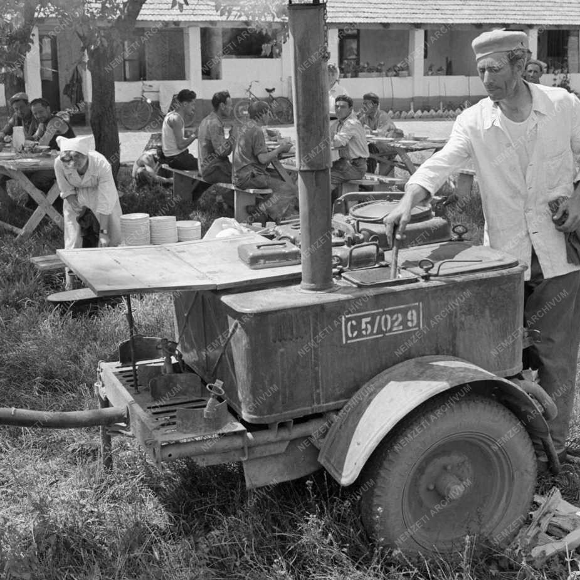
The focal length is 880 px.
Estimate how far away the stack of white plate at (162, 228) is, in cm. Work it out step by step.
Endpoints: (163, 215), (163, 244)
True size ≈ 25.3 cm
Size in the image = 244 - 215 = 29 px
Distance = focal length × true size / size in the image = 880 × 25.3 / 29 = 767.7 cm
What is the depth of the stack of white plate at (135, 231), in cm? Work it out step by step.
Endpoints: (135, 213), (135, 246)
True size ≈ 28.2 cm
Size in the image = 246 - 213 = 33 px
Distance = focal length × true size / size in the image = 880 × 28.2 / 33 = 752.0 cm
